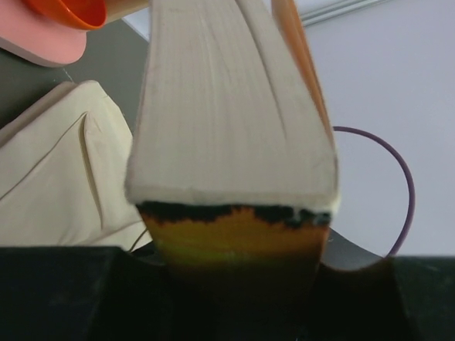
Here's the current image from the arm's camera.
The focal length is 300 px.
From the end effector fingertips to the book at pixel x=234, y=151 it is 3.8 inches.
